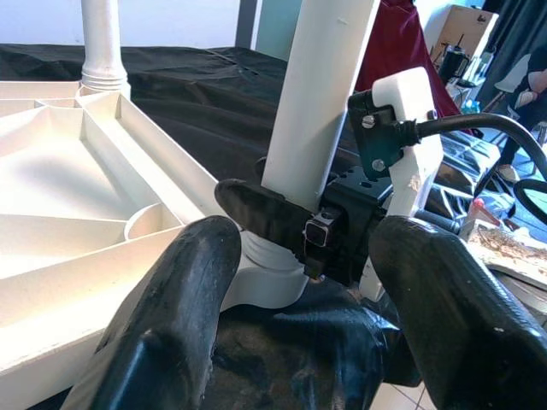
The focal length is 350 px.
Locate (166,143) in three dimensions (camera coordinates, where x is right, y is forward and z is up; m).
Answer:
(-0.103, 0.318, 0.058)

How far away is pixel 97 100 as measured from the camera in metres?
0.363

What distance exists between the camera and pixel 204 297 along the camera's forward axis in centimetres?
7.1

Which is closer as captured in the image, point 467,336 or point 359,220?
point 467,336

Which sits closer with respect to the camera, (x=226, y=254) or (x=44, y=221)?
(x=226, y=254)

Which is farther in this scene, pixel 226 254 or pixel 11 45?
pixel 11 45

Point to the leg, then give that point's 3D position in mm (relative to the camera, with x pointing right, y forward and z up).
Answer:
(316, 93), at (19, 166, 54)

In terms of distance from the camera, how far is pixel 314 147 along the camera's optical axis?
17.8 centimetres

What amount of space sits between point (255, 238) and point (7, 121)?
0.255m

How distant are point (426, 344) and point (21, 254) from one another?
0.770 ft

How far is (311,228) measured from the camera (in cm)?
17.6

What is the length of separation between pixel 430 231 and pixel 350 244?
105mm

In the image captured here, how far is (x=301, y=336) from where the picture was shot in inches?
8.35

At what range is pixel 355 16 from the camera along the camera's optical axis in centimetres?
15.4

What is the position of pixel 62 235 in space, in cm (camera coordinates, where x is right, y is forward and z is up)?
(-13.2, 21.1, -1.8)

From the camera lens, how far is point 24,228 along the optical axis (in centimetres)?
20.6

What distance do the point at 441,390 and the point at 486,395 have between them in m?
0.010

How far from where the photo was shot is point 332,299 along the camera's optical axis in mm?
245
